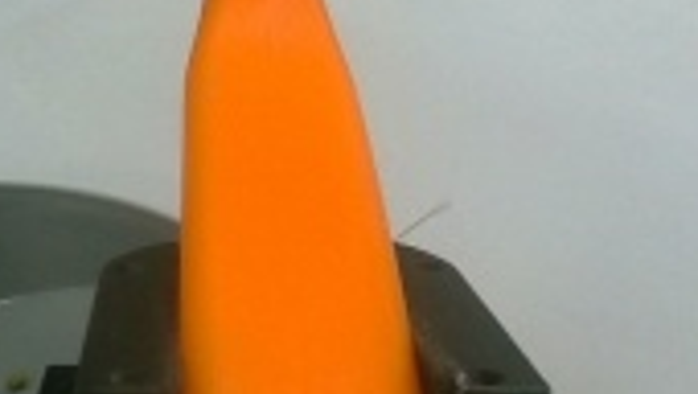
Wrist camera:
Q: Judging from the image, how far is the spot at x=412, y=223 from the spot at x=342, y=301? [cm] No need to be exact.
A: Estimated: 18 centimetres.
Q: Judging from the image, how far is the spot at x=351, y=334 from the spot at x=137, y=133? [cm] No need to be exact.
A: Estimated: 24 centimetres.
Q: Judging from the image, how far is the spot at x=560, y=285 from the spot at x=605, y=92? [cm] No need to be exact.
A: Estimated: 10 centimetres.
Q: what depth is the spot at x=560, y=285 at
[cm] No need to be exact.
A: About 25 centimetres.
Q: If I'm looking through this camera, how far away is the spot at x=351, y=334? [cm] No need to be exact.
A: Estimated at 9 centimetres.
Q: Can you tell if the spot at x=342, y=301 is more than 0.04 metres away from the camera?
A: yes
